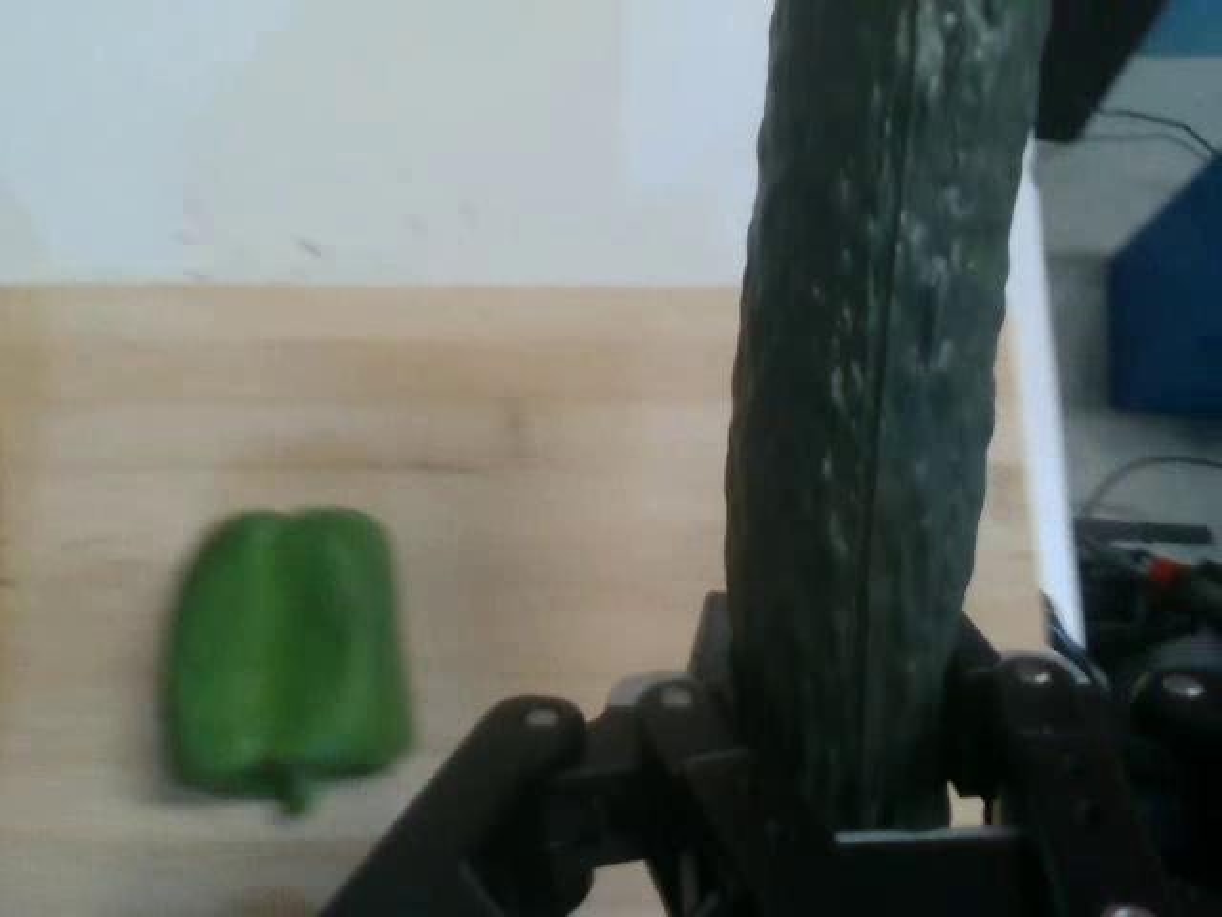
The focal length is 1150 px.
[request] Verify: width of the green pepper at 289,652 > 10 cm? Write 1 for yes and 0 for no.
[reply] 0
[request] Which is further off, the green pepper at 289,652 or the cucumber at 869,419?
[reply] the green pepper
